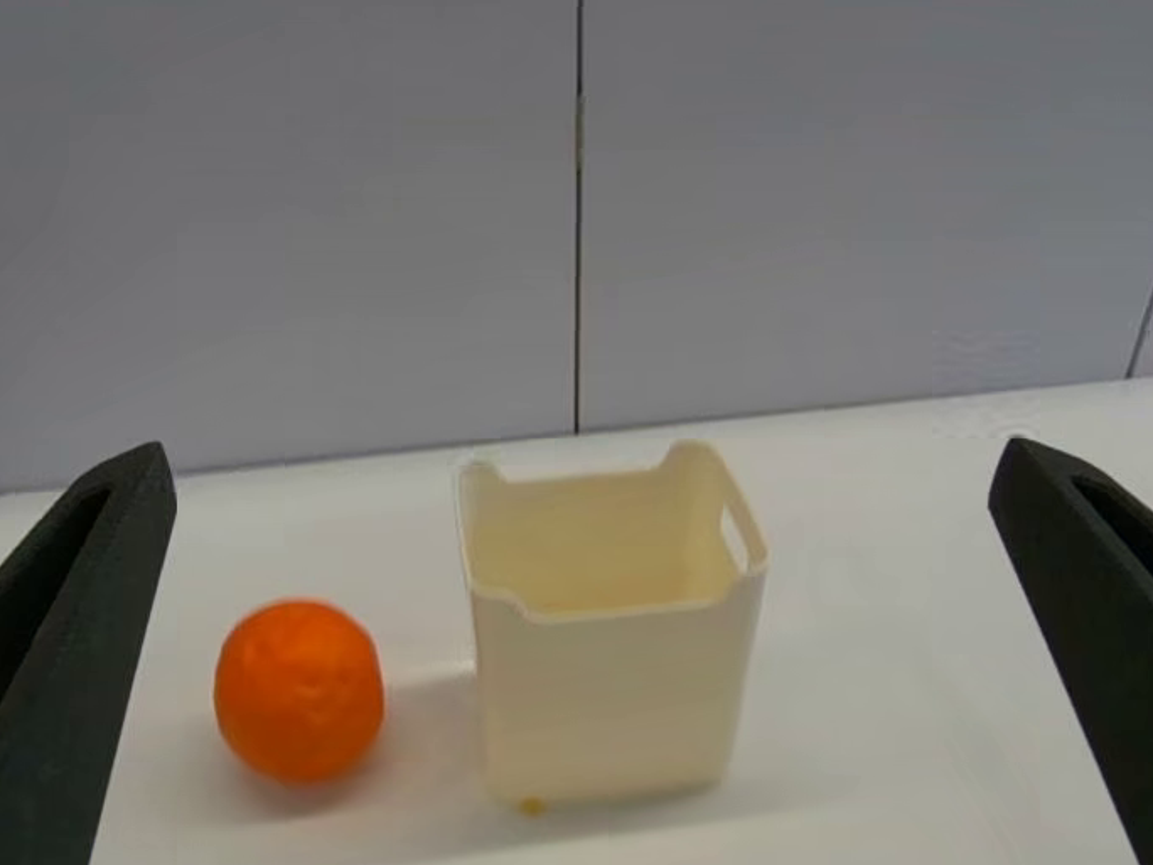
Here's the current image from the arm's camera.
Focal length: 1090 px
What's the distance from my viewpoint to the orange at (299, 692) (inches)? Looks like 17.8 in.
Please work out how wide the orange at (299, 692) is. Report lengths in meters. Roughly 0.071 m.
